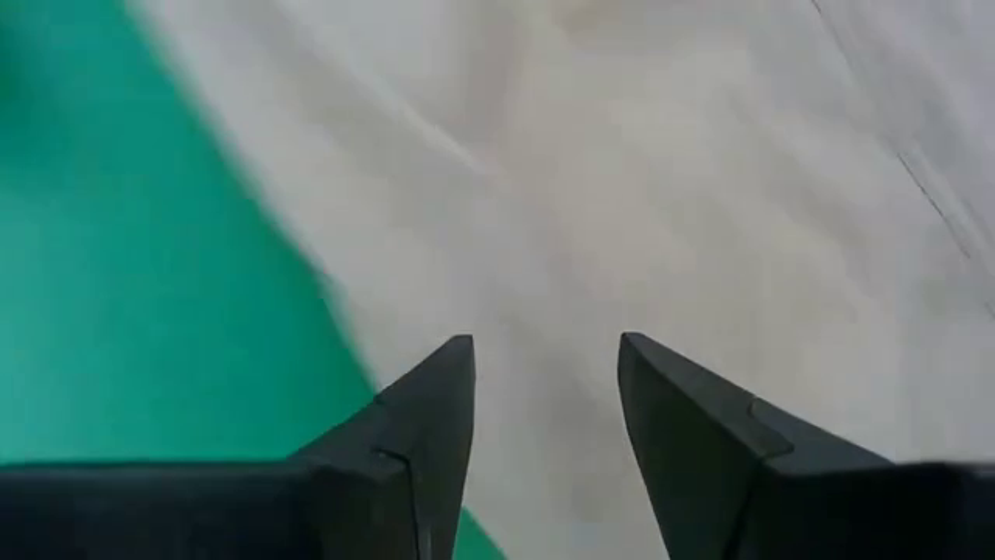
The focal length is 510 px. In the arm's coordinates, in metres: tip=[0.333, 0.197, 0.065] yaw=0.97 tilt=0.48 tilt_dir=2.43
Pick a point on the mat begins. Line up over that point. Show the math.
Mat begins: pixel (543, 366)
Where the gripper would land: (517, 355)
Gap right in the image ≈ 0.009 m
Gap up in the image ≈ -0.003 m
Image right, in the arm's axes = (cos(yaw), sin(yaw)) = (cos(0.97), sin(0.97)) = (0.565, 0.825)
Image up, in the arm's axes = (-sin(yaw), cos(yaw)) = (-0.825, 0.565)
Move = gap right × image right + gap up × image up = 0.009 × (0.565, 0.825) + (-0.003) × (-0.825, 0.565) = (0.008, 0.006) m
Target = tip + move = (0.333, 0.197) + (0.008, 0.006) = (0.341, 0.203) m
Distance to move = √(0.008² + 0.006²) = 0.010 m
Lined up to begin with (within 0.02 m)? 0.010 < 0.02, so yes
